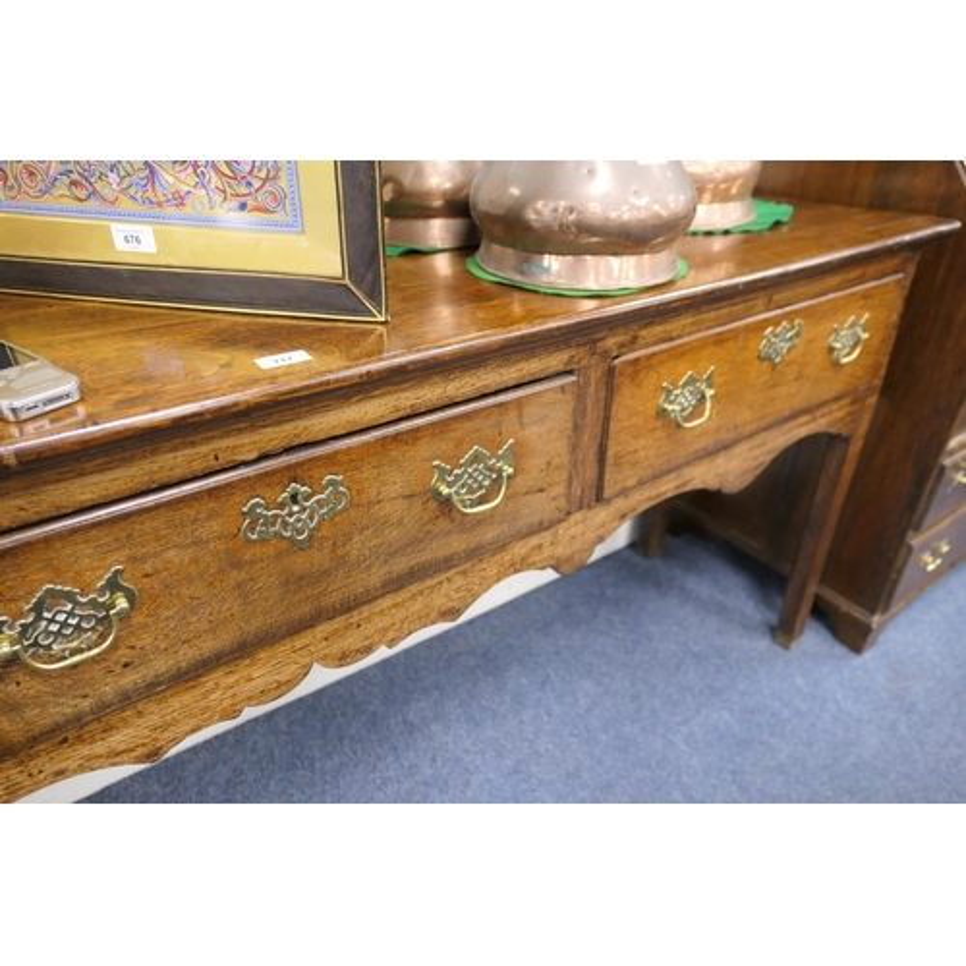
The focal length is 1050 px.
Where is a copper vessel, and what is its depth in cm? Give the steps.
Pixel: (582, 221)
Edges: (474, 217), (690, 223)
Size in pixels = sqrt((690 - 474)^2 + (223 - 217)^2) = 216 px
Physical size ≈ 25.5 cm
Distance from the camera = focal length * physical size / size in pixels = 1050 * 25.5 / 216 = 124.0 cm
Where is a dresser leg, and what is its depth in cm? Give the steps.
Pixel: (818, 536)
Edges: (783, 646), (862, 422)
Size in pixels = sqrt((862 - 783)^2 + (646 - 422)^2) = 238 px
Physical size ≈ 44.0 cm
Distance from the camera = focal length * physical size / size in pixels = 1050 * 44.0 / 238 = 194.1 cm
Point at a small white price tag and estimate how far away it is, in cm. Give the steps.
Pixel: (283, 360)
Edges: (255, 364), (308, 354)
Size in pixels = sqrt((308 - 255)^2 + (364 - 354)^2) = 54 px
Physical size ≈ 5.3 cm
Distance from the camera = focal length * physical size / size in pixels = 1050 * 5.3 / 54 = 103.1 cm
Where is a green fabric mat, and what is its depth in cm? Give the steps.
Pixel: (567, 290)
Edges: (470, 273), (682, 277)
Size in pixels = sqrt((682 - 470)^2 + (277 - 273)^2) = 212 px
Physical size ≈ 27.1 cm
Distance from the camera = focal length * physical size / size in pixels = 1050 * 27.1 / 212 = 134.2 cm
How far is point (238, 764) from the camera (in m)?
1.827
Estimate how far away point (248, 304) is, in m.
1.154
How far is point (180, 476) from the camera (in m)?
1.008
